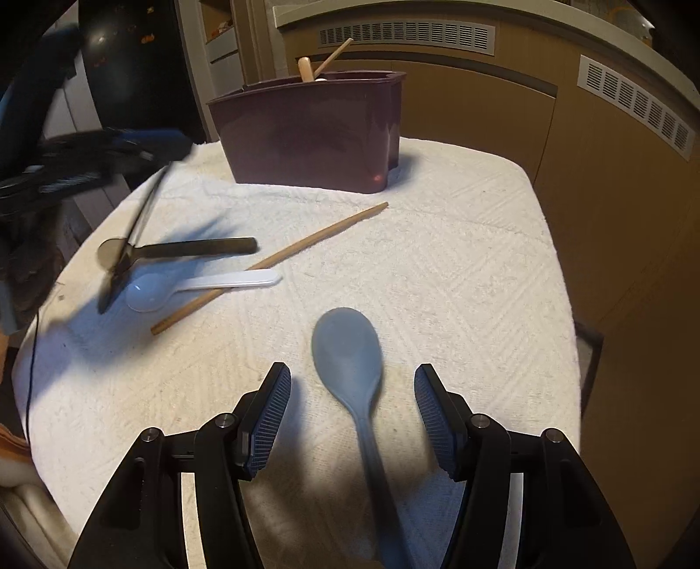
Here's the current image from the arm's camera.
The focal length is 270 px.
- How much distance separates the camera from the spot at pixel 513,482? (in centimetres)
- 8.9 cm.
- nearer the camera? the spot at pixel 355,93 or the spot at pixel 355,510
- The spot at pixel 355,510.
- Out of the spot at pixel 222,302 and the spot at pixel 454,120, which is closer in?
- The spot at pixel 222,302.
